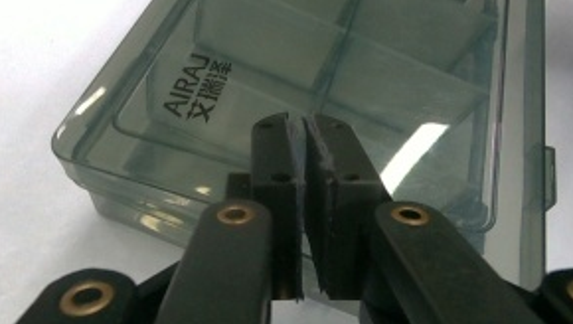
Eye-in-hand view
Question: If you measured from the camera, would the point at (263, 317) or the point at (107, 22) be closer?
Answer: the point at (263, 317)

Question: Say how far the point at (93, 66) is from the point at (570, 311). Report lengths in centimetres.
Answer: 19cm

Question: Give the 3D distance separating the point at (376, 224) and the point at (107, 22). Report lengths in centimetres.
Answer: 18cm

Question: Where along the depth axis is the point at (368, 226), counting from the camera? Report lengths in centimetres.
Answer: 9cm

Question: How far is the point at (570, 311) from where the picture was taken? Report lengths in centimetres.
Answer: 6cm

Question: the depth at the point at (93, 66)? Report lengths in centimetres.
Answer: 19cm

